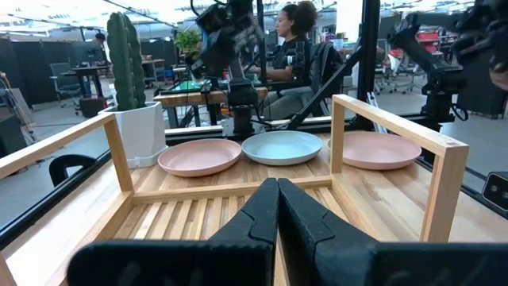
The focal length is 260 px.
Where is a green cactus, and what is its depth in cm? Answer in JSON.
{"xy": [122, 36], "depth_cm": 55.6}
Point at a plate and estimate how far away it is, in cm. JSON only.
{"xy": [275, 148], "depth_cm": 67.5}
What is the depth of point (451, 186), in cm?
20.7
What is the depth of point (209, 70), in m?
0.501
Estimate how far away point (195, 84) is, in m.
1.891
